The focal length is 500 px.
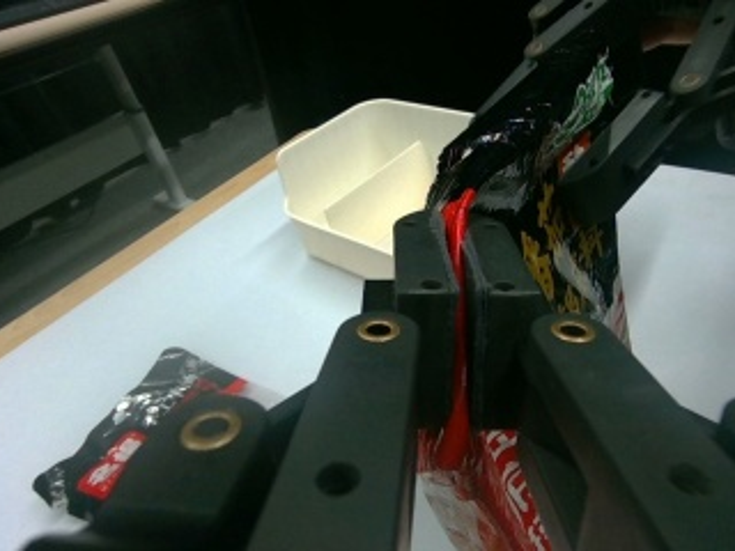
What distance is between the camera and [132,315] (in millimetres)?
441

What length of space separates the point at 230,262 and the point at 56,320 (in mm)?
160

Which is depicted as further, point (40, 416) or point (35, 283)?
point (35, 283)

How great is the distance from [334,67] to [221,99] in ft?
4.204

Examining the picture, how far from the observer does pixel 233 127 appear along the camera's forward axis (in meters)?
2.579

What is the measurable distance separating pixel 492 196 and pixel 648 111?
6.1cm

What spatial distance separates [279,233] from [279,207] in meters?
0.051

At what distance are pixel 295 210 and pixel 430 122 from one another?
14.1 centimetres

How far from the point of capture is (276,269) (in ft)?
1.483

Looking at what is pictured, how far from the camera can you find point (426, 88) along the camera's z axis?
1.302 meters

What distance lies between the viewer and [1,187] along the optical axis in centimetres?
157.5

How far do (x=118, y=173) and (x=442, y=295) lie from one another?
8.171 ft

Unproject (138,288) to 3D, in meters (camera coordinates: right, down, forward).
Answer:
(-0.205, 0.011, 0.470)

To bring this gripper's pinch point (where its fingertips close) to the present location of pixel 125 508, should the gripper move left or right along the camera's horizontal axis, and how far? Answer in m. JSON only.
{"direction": "left", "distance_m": 0.037}

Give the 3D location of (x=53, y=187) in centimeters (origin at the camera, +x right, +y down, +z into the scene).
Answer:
(-99.9, -28.4, 168.6)

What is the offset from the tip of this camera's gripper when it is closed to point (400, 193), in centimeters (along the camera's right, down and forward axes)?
(1.6, -6.8, 33.9)

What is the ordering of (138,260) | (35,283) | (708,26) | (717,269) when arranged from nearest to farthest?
(708,26) → (717,269) → (138,260) → (35,283)

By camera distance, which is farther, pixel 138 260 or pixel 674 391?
pixel 138 260

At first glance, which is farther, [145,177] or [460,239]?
[145,177]

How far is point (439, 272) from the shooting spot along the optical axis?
8.9cm

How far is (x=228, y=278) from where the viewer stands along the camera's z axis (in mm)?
455

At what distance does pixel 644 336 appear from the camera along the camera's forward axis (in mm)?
316

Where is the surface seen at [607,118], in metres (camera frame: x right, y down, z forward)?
(0.078, -0.051, 0.155)

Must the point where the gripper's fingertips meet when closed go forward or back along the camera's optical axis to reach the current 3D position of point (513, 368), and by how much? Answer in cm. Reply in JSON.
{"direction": "back", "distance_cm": 2.5}

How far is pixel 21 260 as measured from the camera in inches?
75.39

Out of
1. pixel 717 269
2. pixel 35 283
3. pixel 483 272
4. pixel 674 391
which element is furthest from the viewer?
pixel 35 283

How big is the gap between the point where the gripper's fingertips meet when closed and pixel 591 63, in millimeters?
96
